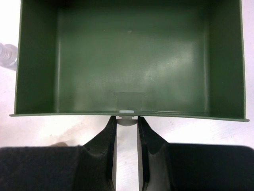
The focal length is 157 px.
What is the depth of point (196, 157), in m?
0.032
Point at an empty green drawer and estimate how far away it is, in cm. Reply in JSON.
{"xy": [131, 59], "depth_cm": 18.2}
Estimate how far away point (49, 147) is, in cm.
3.4
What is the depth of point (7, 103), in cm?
34.8
